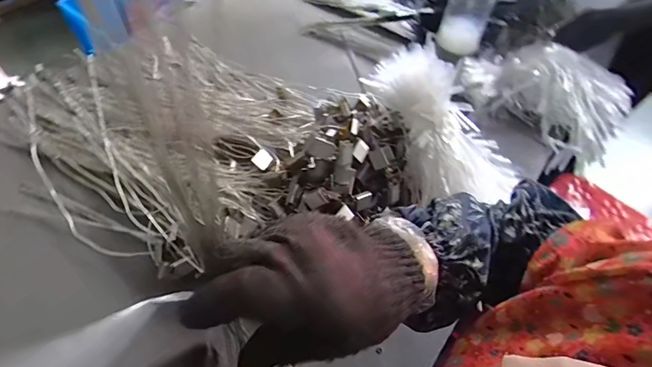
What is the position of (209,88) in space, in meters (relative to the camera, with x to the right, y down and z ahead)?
(-0.250, -0.204, 0.845)

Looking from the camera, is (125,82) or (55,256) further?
(125,82)

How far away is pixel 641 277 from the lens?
22.5 cm

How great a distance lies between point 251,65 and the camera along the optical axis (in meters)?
1.07

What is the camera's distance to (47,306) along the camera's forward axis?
0.61 meters

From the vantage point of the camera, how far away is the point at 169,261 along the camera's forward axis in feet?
2.07

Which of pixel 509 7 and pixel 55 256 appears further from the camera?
pixel 509 7

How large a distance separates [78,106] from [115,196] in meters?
0.27

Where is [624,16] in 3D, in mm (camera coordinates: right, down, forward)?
(660, -369, 863)

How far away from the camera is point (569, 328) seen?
251mm

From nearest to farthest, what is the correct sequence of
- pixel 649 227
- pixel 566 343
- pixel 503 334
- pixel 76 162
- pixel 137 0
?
pixel 566 343, pixel 503 334, pixel 76 162, pixel 649 227, pixel 137 0

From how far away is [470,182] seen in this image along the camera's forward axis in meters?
0.69

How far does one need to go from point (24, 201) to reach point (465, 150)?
78.8cm

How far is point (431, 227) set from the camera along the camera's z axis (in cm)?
31.0

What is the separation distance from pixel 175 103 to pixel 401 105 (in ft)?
1.56

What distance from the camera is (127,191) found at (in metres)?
0.68

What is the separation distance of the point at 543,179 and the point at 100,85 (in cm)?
103.0

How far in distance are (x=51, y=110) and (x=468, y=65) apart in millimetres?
883

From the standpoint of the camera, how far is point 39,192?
72.3 cm

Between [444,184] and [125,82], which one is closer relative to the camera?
[444,184]

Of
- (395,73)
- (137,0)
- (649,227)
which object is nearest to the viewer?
(395,73)

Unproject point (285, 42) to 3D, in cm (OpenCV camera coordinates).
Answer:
(-10.4, -36.5, 101.5)

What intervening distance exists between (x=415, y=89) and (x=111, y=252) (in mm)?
570
